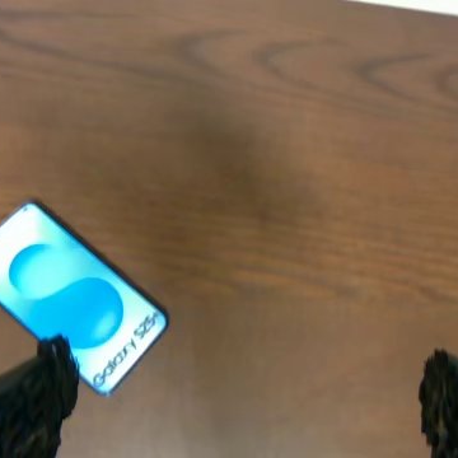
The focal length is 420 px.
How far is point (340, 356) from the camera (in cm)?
34.5
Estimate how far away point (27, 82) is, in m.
0.39
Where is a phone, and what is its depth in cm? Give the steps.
Pixel: (62, 290)
Edge pixels: (31, 332), (99, 255)
Size in pixels = √((99 - 31)² + (332 - 255)²) = 103 px
Real size ≈ 7.6 cm
Depth = focal length × real size / size in pixels = 420 × 7.6 / 103 = 31.0 cm
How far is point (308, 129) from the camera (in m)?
0.41
